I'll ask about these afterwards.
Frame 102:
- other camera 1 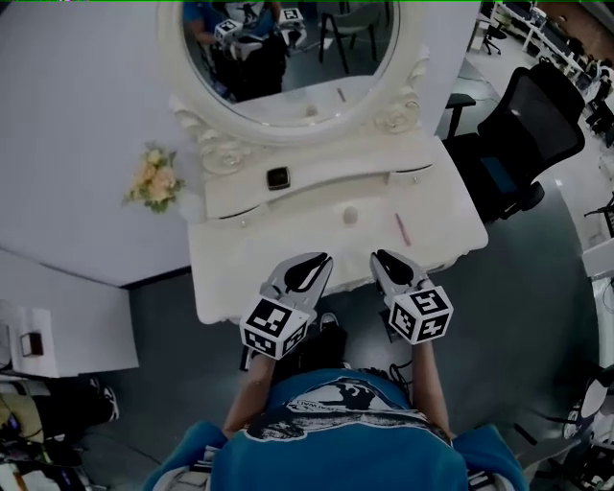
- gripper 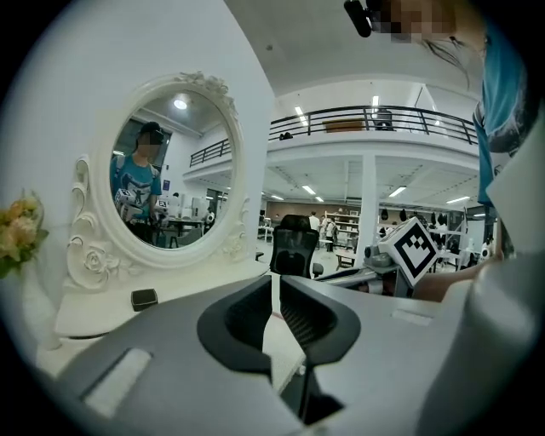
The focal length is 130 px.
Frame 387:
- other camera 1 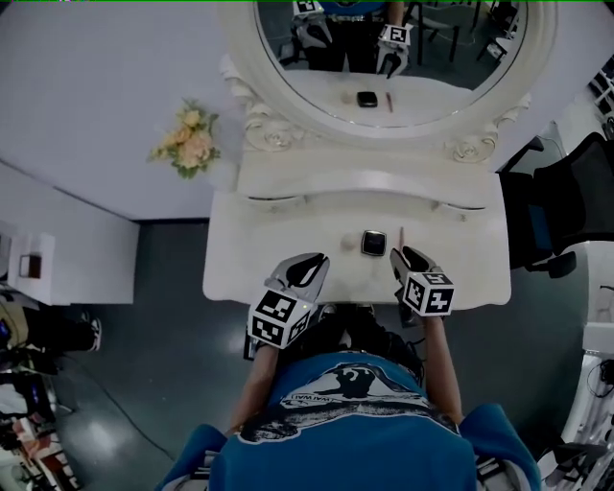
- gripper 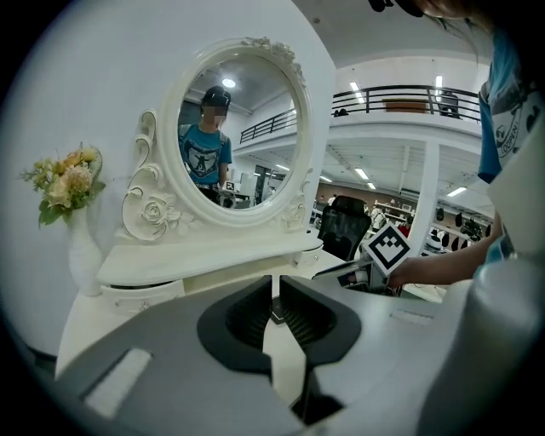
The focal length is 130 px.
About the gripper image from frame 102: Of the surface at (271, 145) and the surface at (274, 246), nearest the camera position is the surface at (274, 246).
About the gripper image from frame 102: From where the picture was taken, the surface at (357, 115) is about 2.1 meters away.
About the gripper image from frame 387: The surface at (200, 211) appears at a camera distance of 0.3 meters.
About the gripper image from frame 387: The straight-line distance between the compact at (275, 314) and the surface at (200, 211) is 0.3 meters.
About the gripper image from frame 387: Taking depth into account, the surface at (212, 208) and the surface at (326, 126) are 0.7 meters apart.
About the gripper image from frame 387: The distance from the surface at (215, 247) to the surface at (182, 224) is 0.1 meters.
